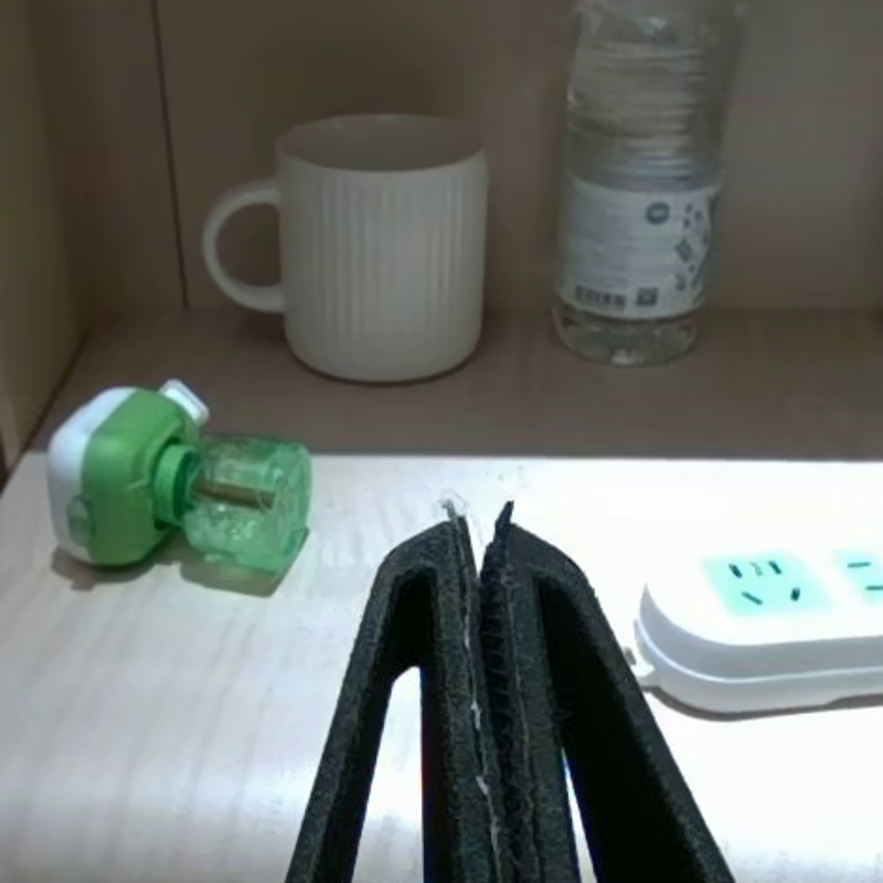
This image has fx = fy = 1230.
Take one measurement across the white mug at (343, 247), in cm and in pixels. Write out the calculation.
True size ~ 11.5 cm
Opposite edges: (343, 117), (343, 377)
Apparent size = 377 - 117 = 260 px
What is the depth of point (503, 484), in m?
0.480
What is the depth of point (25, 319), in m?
0.501
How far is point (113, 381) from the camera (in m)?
0.549
